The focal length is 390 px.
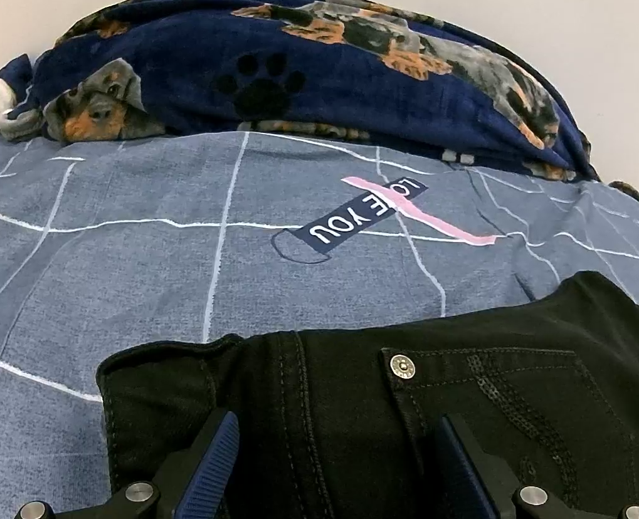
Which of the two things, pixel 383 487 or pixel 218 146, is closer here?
pixel 383 487

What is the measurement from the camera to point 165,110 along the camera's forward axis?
12.88 inches

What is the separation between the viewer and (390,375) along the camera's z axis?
0.439ft

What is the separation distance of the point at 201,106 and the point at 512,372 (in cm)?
33.2

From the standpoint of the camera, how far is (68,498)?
0.297 ft

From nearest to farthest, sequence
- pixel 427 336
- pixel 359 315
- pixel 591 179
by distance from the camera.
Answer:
pixel 427 336 < pixel 359 315 < pixel 591 179

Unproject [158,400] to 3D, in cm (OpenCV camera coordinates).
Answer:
(-5.2, 4.3, 10.9)

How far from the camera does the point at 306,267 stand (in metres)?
0.226

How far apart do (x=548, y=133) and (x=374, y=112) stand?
0.270 metres

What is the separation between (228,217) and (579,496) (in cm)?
25.1

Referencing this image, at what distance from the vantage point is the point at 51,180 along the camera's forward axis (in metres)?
0.240

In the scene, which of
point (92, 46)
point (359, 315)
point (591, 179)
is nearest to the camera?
point (359, 315)

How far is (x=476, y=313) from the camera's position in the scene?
0.185 meters

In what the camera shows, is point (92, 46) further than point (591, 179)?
No

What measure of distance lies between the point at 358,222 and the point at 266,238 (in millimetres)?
70

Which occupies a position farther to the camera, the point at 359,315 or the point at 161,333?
the point at 359,315

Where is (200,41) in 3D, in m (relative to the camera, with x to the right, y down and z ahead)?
(-0.119, -0.223, 0.329)

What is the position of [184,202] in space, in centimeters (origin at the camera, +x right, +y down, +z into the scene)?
(-9.4, -4.2, 25.6)

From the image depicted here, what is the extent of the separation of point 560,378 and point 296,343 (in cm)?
12.6

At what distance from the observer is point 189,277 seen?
20.2cm

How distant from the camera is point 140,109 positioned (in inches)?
12.71

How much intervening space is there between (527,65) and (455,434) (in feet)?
2.049

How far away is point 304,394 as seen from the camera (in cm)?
12.5
